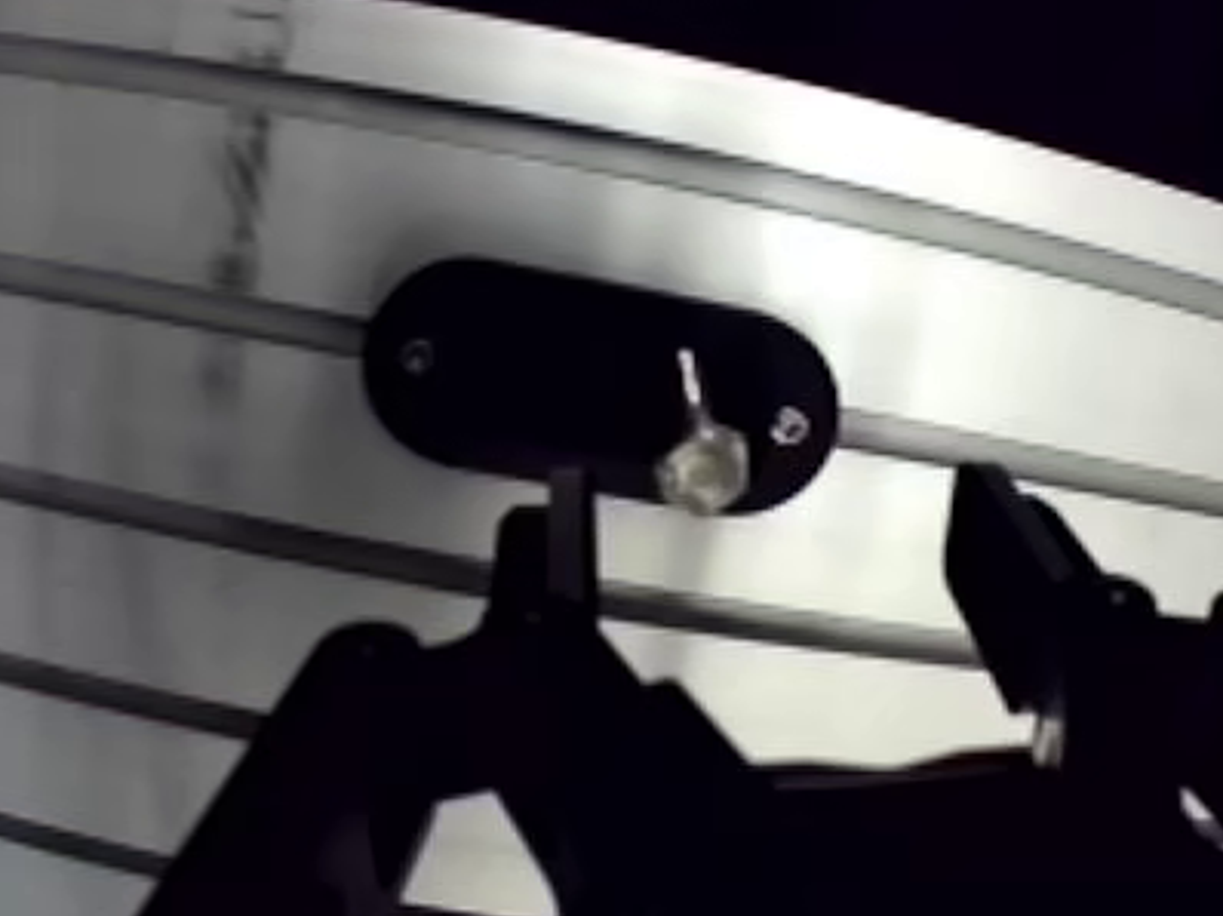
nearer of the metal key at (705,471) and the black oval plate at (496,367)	The metal key.
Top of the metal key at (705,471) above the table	54 mm.
